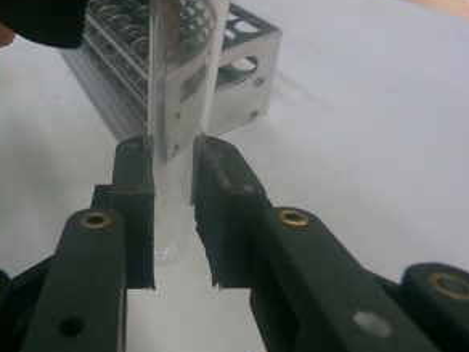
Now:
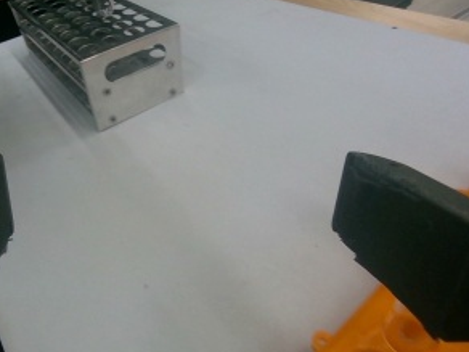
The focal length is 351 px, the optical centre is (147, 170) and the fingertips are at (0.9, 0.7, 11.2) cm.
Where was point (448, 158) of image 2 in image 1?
out of view
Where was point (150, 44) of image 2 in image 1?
[240, 56]
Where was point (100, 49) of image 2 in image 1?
[178, 60]
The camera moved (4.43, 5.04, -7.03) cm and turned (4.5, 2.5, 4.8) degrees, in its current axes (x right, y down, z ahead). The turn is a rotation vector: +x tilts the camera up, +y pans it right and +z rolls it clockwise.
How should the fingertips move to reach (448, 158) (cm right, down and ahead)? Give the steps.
Same point in image 1: out of view, so can't triangulate
Depth ~ 25.4 cm
Right of the camera ~ 22.1 cm
Down from the camera ~ -0.9 cm
From the fingertips = (right, down, depth) - fingertips = (22.1, -0.9, 25.4) - (0.9, 0.7, 11.2) = (21.2, -1.6, 14.2) cm
Between the fingers? no
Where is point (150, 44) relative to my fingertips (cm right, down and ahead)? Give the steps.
Same point in image 1: (240, 56)
Lens distortion: small
Without the rotation = (240, 56) rotated by (-4.5, -2.5, -4.8) degrees = (214, 80)
Disparity in x = 214 - 150 = 64 px
Pixels from centre = 214 - 147 = 67 px
Depth = (focal length * move right - pixels from centre * move ahead) / disparity = (351 * 4.43 - 67 * (-7.03)) / 64 = (1554.93 - (-471.01)) / 64 = 2025.94 / 64 = 31.7 cm
Right of the camera = (x - centre x) * depth / focal length = (150 - 147) * 31.7 / 351 = 0.3 cm
Down from the camera = (y - centre y) * depth / focal length = (44 - 170) * 31.7 / 351 = -11.4 cm
From the fingertips = (right, down, depth) - fingertips = (0.3, -11.4, 31.7) - (0.9, 0.7, 11.2) = (-0.6, -12.1, 20.5) cm
Between the fingers? no
